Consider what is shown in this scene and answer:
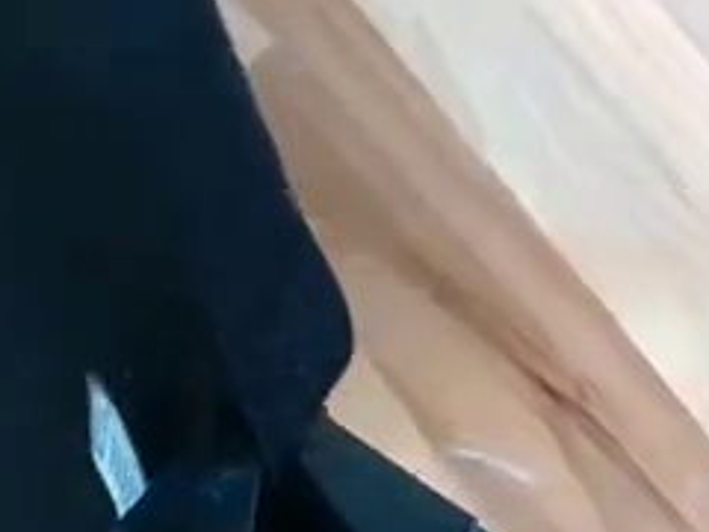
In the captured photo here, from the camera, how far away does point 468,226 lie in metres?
0.215

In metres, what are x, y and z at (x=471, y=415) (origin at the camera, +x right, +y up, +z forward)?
(0.024, -0.032, 0.216)

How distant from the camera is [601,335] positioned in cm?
21.1

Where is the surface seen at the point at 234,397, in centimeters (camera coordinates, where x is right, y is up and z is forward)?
(-1.3, -1.4, 10.4)

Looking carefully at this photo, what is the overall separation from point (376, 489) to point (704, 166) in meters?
0.147

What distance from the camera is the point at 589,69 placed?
21.1 cm

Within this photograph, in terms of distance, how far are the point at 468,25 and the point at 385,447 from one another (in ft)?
0.306

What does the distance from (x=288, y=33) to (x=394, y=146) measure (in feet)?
0.115

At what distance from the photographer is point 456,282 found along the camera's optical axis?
216 millimetres

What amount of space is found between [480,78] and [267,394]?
12.6cm

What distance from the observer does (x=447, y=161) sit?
0.215 m

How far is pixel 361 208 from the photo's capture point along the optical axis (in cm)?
21.8

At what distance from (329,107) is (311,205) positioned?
22 mm

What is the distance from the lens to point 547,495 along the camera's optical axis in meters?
0.214

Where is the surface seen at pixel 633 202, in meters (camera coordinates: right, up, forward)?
(0.056, 0.013, 0.210)

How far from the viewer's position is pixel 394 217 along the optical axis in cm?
21.7

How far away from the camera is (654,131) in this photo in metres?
0.209

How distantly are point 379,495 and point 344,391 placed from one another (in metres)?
0.138
